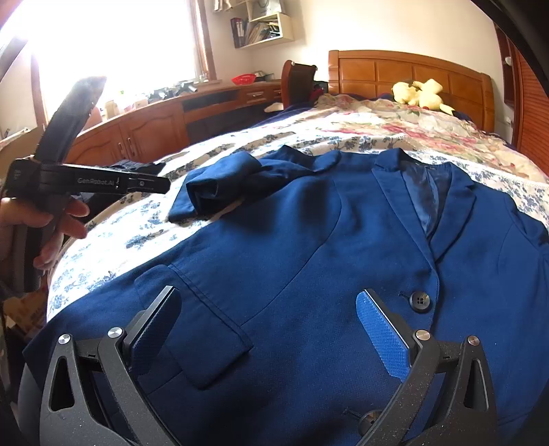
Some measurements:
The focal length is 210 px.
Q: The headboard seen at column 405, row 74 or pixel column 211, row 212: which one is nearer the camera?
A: Pixel column 211, row 212 is closest.
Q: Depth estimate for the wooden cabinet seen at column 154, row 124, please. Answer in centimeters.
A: 90.3 cm from the camera.
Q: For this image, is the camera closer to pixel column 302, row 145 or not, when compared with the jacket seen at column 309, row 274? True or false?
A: false
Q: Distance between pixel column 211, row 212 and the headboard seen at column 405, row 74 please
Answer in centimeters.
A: Roughly 176.0 cm.
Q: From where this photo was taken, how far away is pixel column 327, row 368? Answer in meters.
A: Roughly 0.100 m from the viewpoint.
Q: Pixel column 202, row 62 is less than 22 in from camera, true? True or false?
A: false
